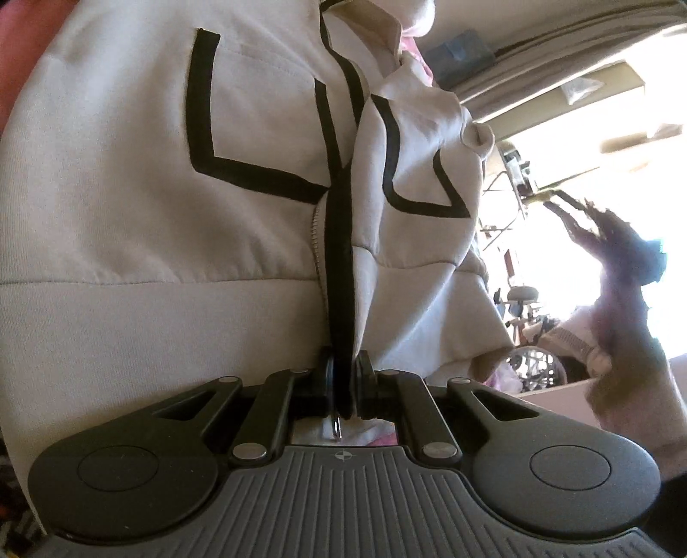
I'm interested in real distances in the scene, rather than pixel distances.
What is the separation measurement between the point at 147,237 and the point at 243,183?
5.8cm

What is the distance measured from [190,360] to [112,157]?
86mm

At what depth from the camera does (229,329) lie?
0.12 m

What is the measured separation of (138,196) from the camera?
0.10 m

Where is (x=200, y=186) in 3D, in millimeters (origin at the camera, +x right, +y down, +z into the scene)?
(-60, -42, 126)

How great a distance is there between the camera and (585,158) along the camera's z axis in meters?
1.75

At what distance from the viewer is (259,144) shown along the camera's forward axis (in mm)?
162

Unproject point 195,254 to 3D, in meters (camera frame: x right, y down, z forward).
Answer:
(-0.057, -0.012, 0.118)

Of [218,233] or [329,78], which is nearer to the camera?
[218,233]

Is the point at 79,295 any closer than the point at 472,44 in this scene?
Yes

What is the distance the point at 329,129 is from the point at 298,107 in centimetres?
3.0

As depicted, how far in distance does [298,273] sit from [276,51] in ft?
0.59

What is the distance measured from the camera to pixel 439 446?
0.06m

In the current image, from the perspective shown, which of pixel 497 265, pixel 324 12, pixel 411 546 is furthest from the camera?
pixel 497 265

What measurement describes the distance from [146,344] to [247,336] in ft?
0.14

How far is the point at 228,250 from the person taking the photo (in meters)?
0.13

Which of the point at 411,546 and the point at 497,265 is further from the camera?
the point at 497,265

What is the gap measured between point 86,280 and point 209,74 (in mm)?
134

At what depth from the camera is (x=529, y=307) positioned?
5.631 feet

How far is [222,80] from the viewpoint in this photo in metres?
0.15

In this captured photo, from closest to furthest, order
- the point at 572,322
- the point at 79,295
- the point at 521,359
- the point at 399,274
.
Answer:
the point at 79,295, the point at 399,274, the point at 572,322, the point at 521,359

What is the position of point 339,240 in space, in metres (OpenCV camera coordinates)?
(-0.001, -0.022, 0.162)

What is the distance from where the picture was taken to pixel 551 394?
3.474 ft
